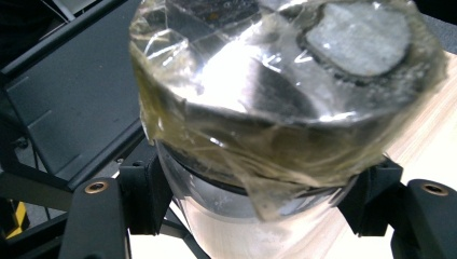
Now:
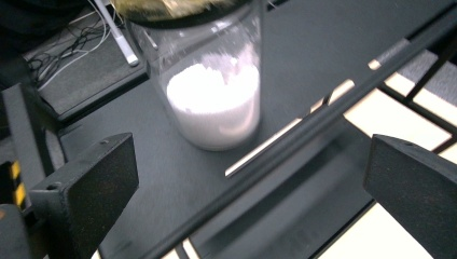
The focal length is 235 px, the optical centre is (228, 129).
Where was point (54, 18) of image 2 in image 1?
[23, 36]
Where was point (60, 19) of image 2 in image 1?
[30, 36]
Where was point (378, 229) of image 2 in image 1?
hidden
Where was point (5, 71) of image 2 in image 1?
out of view
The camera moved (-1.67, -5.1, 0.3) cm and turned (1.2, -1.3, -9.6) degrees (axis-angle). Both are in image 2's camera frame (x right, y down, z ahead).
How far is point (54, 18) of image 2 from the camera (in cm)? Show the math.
Match in image 1: (23, 36)
Lens distortion: small
With the camera's turn undone = (23, 36) rotated by (-1.2, 1.3, 9.6) degrees = (51, 12)
Disparity in y = 12 − 18 = -6 px, too small to triangulate
Estimated depth ≈ 172.0 cm
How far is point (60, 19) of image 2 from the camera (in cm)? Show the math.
Match in image 1: (30, 36)
Lens distortion: small
With the camera's turn undone = (30, 36) rotated by (-1.2, 1.3, 9.6) degrees = (58, 13)
Disparity in y = 13 − 19 = -6 px, too small to triangulate
Estimated depth ≈ 176.3 cm
